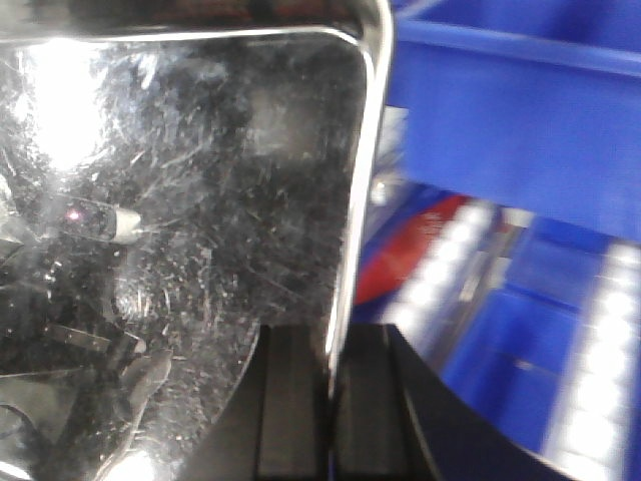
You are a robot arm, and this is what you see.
Q: Does the camera see point <323, 343> from a shorter distance than point <452, 402>?
A: No
Q: What's the depth to point <5, 410>? I need it in mm.
A: 173
Q: Depth to point <27, 450>, please. I need it in mm.
A: 170
Q: Point <622, 377> closer than point <36, 354>?
A: No
Q: Length of the straight line joining point <622, 377> and point <127, 205>? I need it in mm.
A: 401
